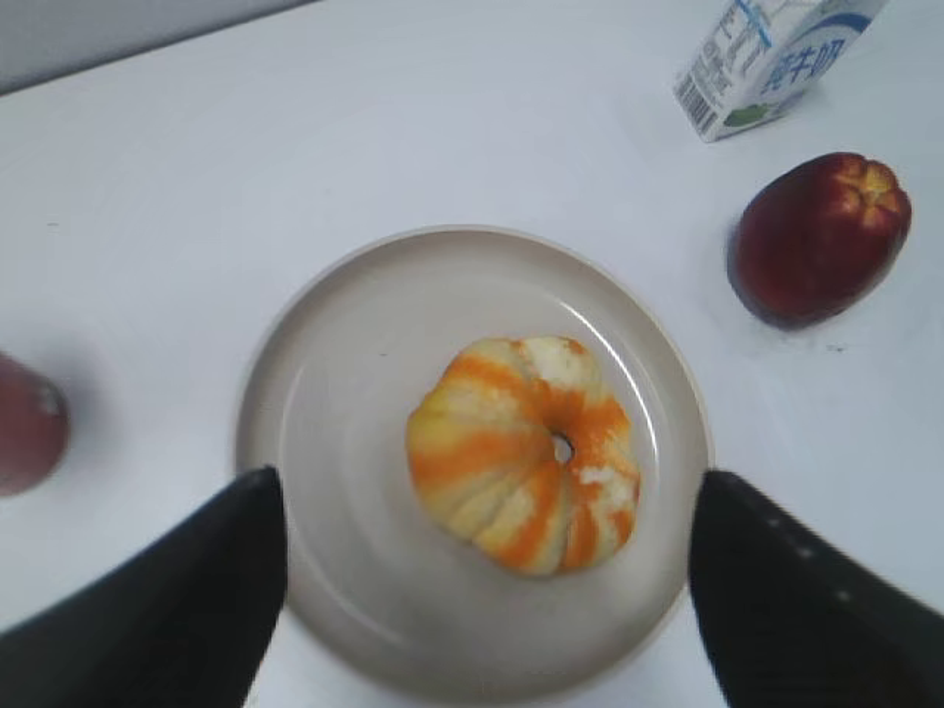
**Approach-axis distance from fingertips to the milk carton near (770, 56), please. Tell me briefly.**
Around 30.9 cm to go.

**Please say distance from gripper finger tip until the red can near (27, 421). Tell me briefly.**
My estimate: 27.6 cm.

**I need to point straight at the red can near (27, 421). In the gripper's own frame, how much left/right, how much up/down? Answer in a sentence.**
To center the red can near (27, 421) on the tool axis, the gripper moves 19.7 cm to the left and 7.3 cm down.

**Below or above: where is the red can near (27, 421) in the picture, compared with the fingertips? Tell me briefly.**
The red can near (27, 421) appears above the fingertips in the picture.

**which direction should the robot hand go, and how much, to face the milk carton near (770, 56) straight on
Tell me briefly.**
Just 15.0 cm to the right and 7.5 cm up.

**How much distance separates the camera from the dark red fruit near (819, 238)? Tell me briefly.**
Approximately 35.0 cm.

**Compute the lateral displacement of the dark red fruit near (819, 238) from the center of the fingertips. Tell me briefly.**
16.1 cm to the right, more or less.

